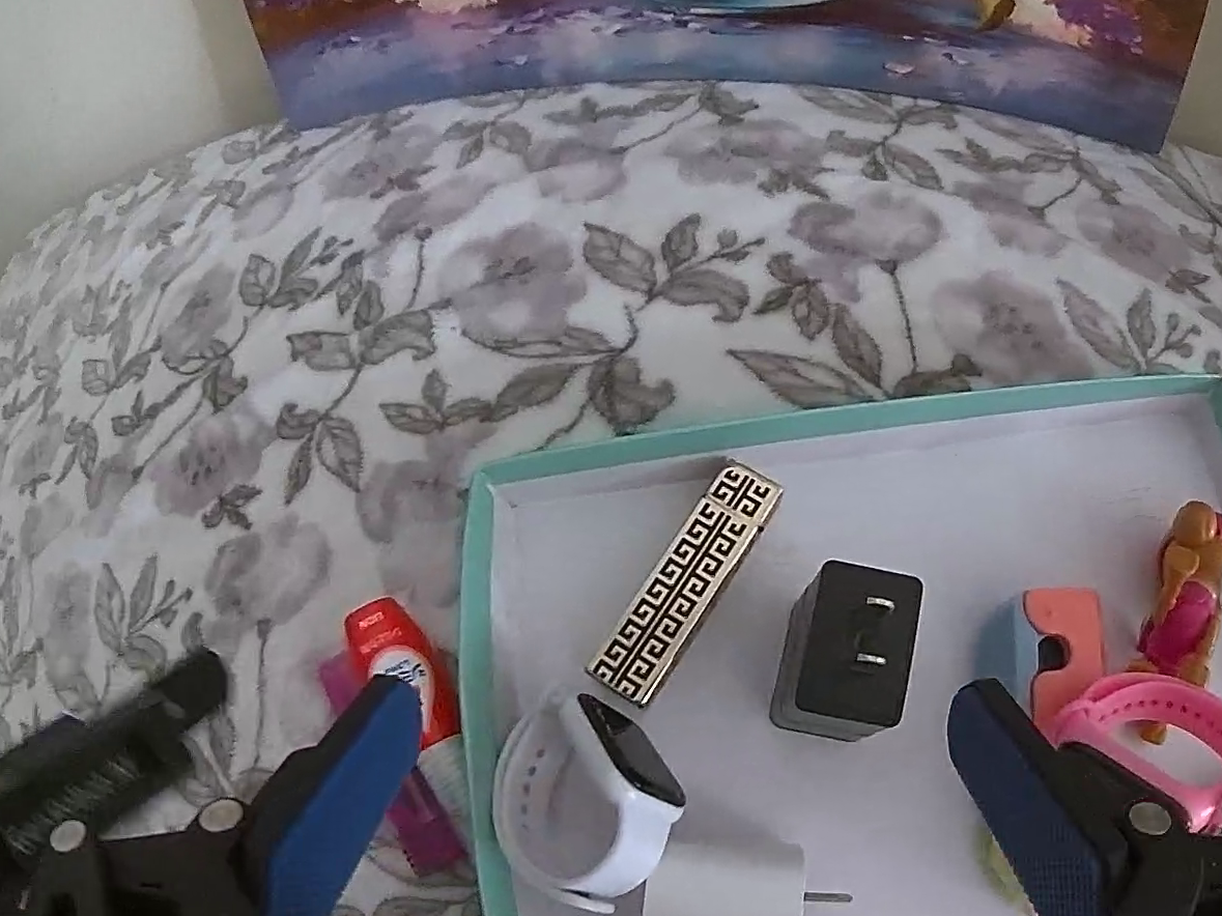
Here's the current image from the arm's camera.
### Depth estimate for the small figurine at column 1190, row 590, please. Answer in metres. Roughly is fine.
Its depth is about 0.15 metres.

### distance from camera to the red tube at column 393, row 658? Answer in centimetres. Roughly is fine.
Around 18 centimetres.

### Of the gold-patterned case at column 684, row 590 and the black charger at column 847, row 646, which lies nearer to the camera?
Pretty sure it's the black charger.

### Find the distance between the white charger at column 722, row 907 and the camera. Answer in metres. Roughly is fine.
That's 0.14 metres.

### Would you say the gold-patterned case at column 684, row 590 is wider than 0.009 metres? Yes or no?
yes

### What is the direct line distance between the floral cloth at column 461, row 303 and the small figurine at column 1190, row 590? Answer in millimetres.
Somewhere around 303 millimetres.

